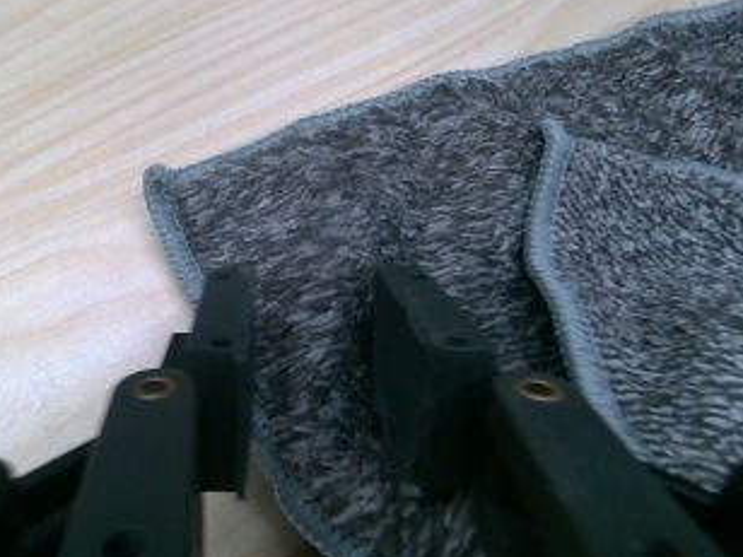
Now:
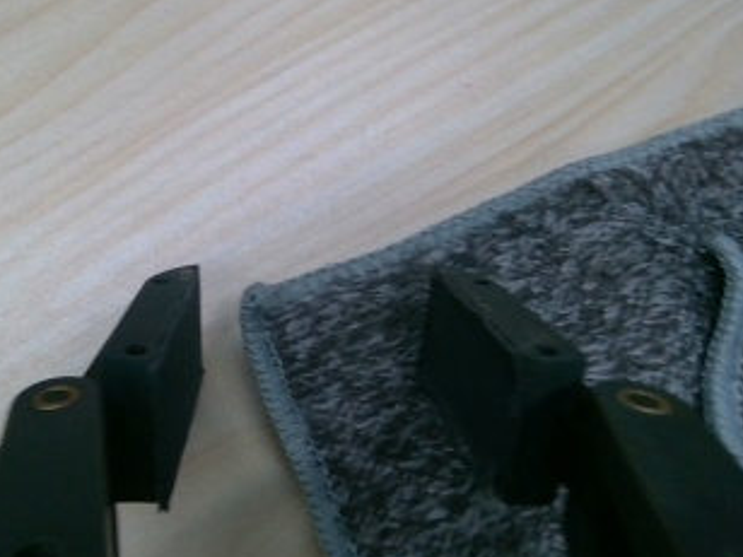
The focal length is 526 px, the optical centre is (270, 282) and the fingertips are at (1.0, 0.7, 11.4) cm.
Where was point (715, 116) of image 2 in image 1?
[562, 48]
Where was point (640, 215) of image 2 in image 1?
[486, 108]
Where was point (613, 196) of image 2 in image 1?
[464, 94]
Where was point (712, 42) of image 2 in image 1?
[549, 8]
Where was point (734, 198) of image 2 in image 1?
[574, 106]
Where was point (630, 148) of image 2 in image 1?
[489, 68]
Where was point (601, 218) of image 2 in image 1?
[454, 111]
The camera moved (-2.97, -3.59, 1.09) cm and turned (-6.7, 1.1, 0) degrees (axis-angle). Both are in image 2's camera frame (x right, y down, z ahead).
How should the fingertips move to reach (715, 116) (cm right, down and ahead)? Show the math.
Match in image 1: (562, 48)
Lens distortion: small
Corrected for the turn = (562, 48) rotated by (6.7, -1.1, 0) degrees = (566, -27)
Shift in x = 566 − 715 = -149 px
Pixels from centre = 566 − 270 = 296 px
Depth = (focal length × move right − pixels from centre × move ahead) ÷ shift = (526 × (-2.97) − 296 × 1.09) ÷ (-149) = (-1562.22 − 322.64) ÷ (-149) = -1884.86 ÷ (-149) = 12.7 cm
Right of the camera = (x − centre x) × depth ÷ focal length = (715 − 270) × 12.7 ÷ 526 = 10.7 cm
Down from the camera = (y − centre y) × depth ÷ focal length = (116 − 282) × 12.7 ÷ 526 = -4.0 cm
Offset = (right, down, depth) − fingertips = (10.7, -4.0, 12.7) − (1.0, 0.7, 11.4) = (9.7, -4.7, 1.3) cm
Would closing now pinch that exact spot? no
